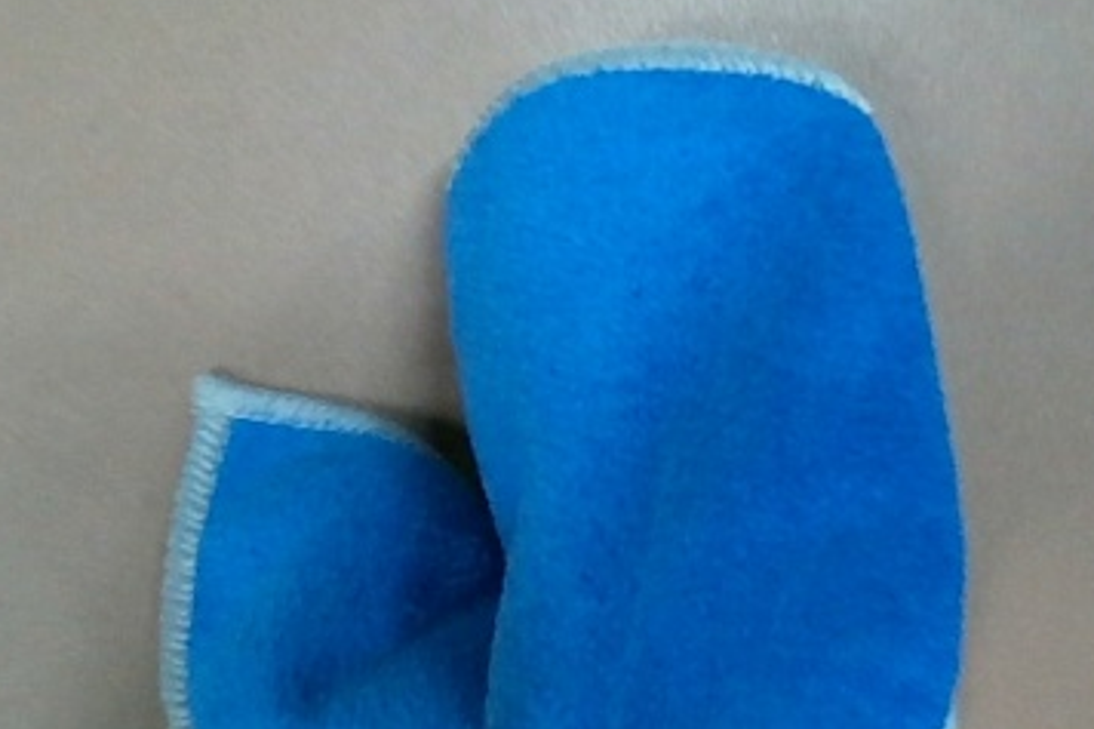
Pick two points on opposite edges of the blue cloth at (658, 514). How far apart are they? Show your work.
Physical span ≈ 13.5 cm
Edge pixels: (194, 434), (960, 566)
Span in the image = √((960 − 194)² + (566 − 434)²) = 777 px
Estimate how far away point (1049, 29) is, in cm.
21.1
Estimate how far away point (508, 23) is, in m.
0.200
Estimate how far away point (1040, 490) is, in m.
0.224
